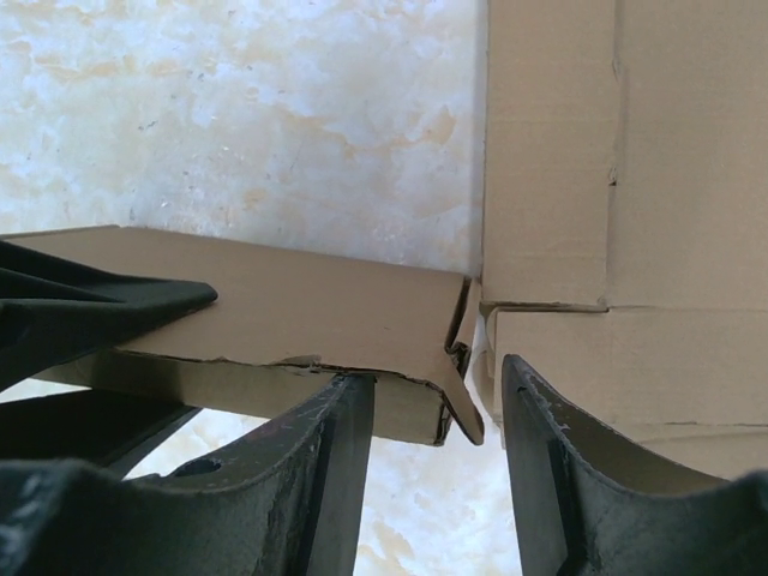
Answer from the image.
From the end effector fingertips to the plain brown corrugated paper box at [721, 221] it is nineteen centimetres.
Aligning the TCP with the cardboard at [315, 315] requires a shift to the left.
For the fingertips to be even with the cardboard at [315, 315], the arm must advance three centimetres.
